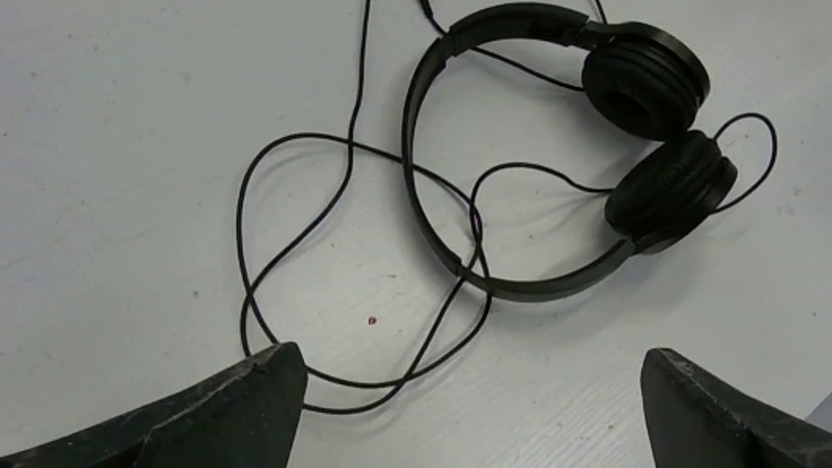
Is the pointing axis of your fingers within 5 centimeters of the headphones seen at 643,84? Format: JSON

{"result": false}

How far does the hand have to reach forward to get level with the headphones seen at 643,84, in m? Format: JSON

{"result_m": 0.204}

